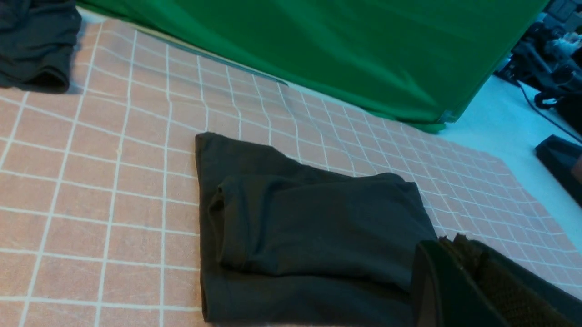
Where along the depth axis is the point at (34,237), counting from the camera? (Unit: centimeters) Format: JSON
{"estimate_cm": 33.3}
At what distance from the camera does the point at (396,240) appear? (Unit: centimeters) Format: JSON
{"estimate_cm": 51.2}
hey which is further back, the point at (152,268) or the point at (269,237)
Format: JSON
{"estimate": "point at (269,237)"}
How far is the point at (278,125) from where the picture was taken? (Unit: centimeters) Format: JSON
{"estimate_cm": 61.5}
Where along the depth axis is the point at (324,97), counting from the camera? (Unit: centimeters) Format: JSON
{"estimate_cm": 77.9}
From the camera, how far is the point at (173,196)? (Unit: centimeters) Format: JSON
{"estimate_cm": 43.4}
